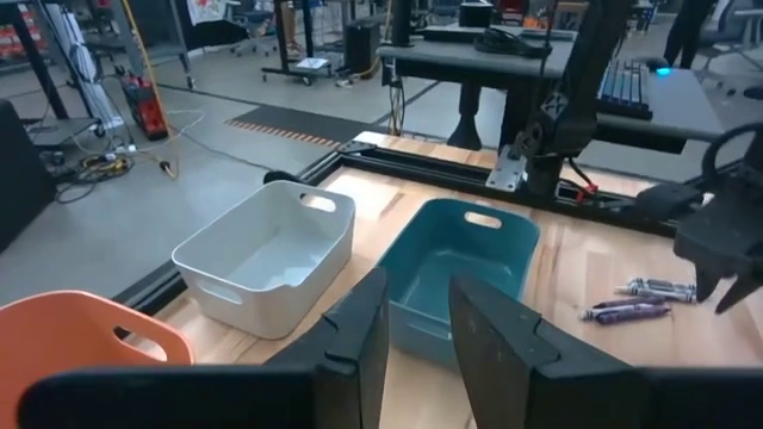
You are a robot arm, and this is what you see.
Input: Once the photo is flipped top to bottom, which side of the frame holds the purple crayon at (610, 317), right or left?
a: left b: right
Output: b
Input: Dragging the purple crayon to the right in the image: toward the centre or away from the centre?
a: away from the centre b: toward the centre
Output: a
